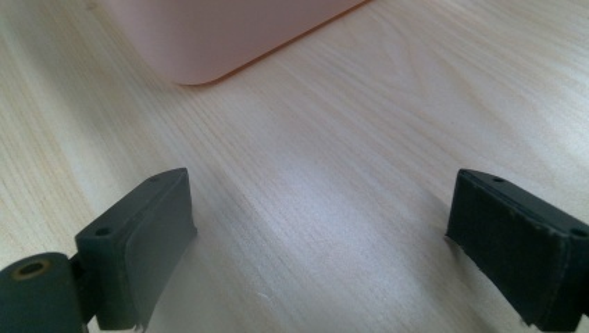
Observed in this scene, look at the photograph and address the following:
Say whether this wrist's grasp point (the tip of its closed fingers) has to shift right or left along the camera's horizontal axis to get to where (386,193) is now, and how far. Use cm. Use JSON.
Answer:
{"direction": "right", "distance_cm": 3.4}

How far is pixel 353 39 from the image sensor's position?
186 mm

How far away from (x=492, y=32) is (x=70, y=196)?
25.2cm

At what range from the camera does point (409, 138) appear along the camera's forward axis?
0.15 metres

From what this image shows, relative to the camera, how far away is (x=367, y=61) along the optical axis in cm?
17.7

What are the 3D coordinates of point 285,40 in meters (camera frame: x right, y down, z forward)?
(-0.005, -0.074, 0.179)

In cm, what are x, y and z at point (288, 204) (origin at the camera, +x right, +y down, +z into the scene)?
(-0.3, 1.8, 13.8)

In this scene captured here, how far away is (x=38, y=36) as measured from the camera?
200mm

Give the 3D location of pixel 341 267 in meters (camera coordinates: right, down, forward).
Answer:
(0.019, 0.042, 0.125)

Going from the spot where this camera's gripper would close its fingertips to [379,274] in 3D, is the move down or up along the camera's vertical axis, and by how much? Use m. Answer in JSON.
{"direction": "down", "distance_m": 0.037}

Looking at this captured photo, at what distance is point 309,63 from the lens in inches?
7.02

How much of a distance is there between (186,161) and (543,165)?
17.2cm

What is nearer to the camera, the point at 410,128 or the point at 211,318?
the point at 211,318

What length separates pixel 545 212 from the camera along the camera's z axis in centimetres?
7.0

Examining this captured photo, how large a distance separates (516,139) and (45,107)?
254mm

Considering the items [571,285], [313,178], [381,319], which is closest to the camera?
[571,285]

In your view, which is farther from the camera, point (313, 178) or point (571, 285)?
point (313, 178)

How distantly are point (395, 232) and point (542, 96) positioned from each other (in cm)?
11.4

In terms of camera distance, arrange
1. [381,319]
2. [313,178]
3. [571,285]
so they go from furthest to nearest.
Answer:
1. [313,178]
2. [381,319]
3. [571,285]

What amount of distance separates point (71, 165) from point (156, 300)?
115 millimetres

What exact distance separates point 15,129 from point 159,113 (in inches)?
3.10

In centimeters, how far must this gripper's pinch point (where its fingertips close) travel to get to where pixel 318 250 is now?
3.3

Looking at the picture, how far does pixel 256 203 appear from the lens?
0.14 meters

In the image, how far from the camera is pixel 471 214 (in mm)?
89

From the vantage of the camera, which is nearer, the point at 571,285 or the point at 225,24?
the point at 571,285

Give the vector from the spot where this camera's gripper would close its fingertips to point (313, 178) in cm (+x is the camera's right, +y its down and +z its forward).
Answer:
(0.0, -0.1, 3.1)

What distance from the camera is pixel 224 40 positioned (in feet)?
0.51
